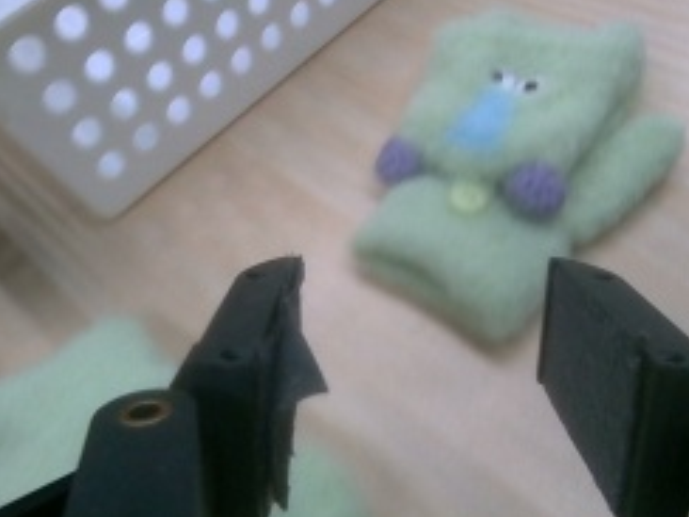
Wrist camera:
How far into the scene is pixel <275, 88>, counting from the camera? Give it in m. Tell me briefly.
Approximately 0.246 m.

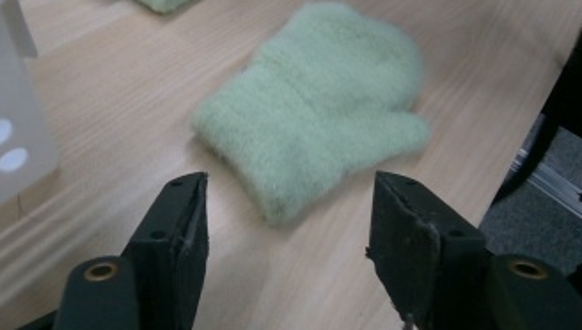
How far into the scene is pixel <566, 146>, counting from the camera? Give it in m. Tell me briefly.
Approximately 1.101 m.

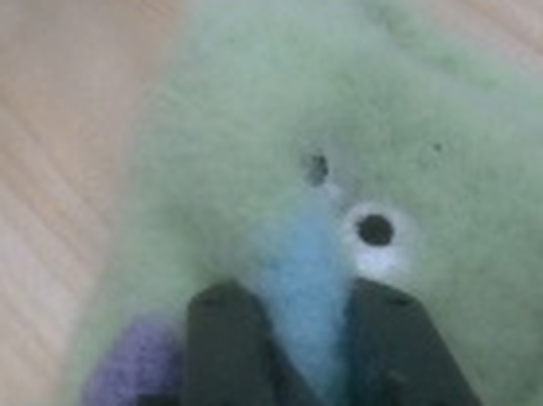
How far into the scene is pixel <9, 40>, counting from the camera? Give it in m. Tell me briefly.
Approximately 0.146 m.

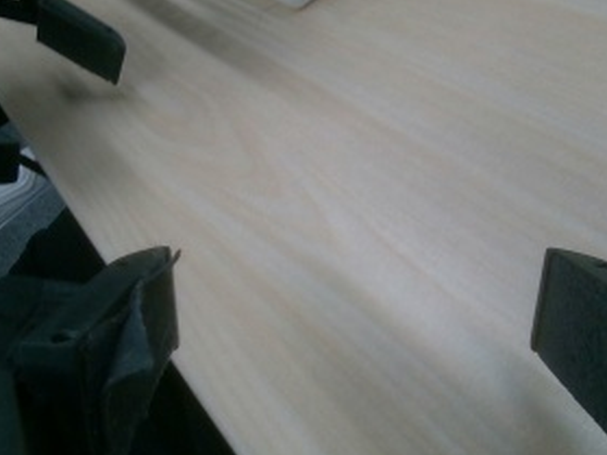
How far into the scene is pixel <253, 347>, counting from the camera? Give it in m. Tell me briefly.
Approximately 0.144 m.

